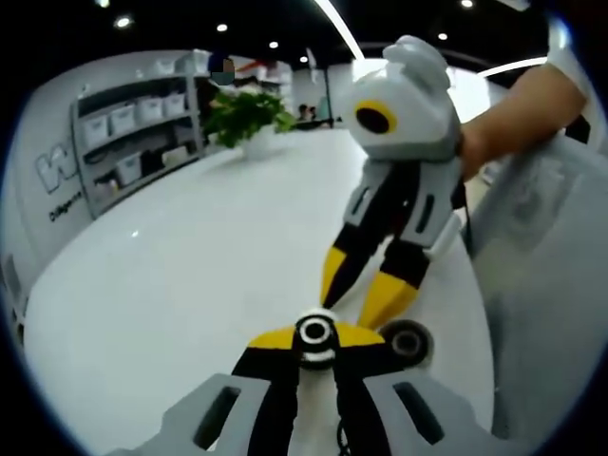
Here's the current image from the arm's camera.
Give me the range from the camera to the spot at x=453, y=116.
I'd estimate 0.089 meters.
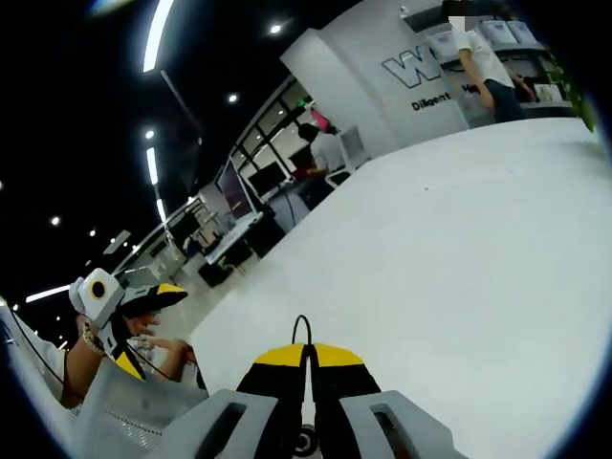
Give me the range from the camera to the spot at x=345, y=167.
I'd estimate 1.810 meters.
